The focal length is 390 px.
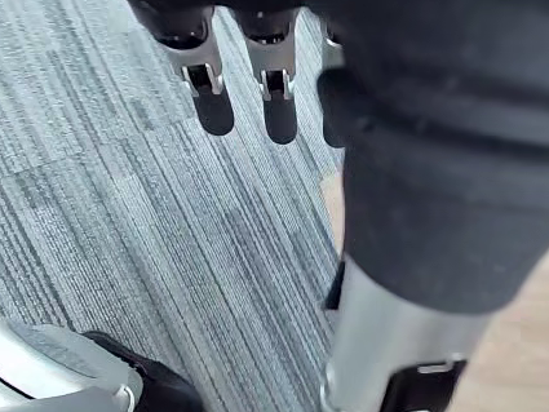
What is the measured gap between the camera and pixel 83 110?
55.5cm

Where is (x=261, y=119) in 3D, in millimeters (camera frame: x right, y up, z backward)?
(-18, 137, -628)

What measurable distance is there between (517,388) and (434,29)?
0.359 m

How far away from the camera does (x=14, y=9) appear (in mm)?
553

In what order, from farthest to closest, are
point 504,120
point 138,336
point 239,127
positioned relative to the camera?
1. point 239,127
2. point 138,336
3. point 504,120

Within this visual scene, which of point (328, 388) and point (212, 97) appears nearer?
point (328, 388)

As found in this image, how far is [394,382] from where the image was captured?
0.062 metres

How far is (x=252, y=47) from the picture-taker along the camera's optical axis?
0.157 meters

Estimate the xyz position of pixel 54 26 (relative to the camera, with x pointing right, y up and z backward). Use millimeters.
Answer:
(-286, 237, -563)

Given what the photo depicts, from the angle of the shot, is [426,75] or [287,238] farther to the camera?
[287,238]

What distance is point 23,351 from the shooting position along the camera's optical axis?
0.920ft

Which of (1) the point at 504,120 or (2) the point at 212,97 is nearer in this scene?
(1) the point at 504,120

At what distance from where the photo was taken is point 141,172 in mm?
563

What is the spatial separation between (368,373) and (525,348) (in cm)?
29.7

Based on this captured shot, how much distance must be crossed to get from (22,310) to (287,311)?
32.6cm

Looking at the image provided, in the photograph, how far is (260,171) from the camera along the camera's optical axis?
61.3 cm

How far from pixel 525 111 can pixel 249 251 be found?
0.555 meters

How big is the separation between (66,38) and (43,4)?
0.167 feet

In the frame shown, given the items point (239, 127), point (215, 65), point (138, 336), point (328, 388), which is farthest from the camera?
point (239, 127)

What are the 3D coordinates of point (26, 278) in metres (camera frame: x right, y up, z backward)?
(-0.290, -0.086, -0.506)

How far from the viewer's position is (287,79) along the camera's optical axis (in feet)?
0.580

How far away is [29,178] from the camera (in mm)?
525

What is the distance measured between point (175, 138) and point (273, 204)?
16.9cm
